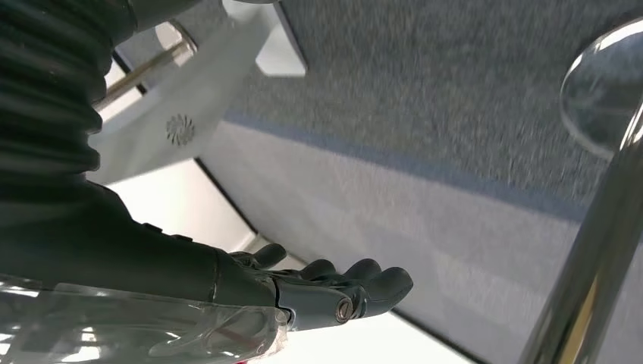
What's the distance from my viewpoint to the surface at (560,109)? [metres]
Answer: 0.864
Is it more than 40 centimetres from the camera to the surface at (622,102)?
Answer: Yes.
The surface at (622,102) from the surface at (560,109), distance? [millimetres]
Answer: 135
